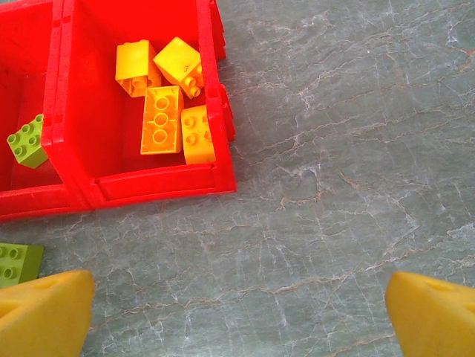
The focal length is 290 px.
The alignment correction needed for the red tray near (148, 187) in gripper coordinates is 7.2 centimetres to the left and 3.4 centimetres down.
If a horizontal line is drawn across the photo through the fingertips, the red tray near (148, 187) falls above it.
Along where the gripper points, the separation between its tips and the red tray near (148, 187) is 13.0 centimetres.
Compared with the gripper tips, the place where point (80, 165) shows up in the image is higher.
